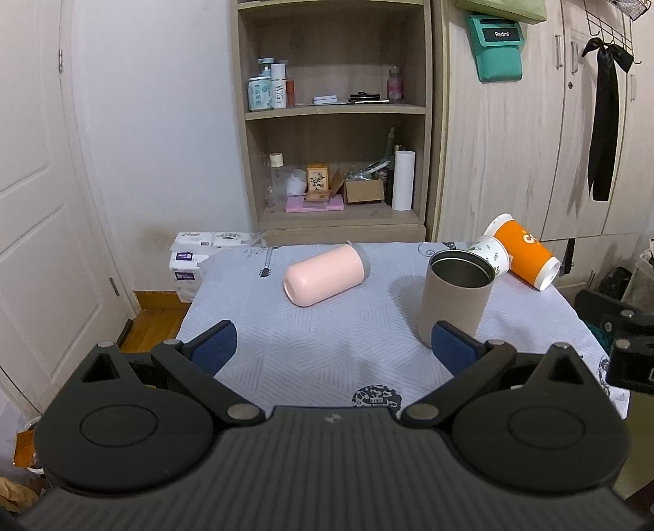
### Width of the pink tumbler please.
0.061 m.

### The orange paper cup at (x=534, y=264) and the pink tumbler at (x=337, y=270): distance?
0.324 m.

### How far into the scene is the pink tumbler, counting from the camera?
0.420 m.

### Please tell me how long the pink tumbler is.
0.125 m.

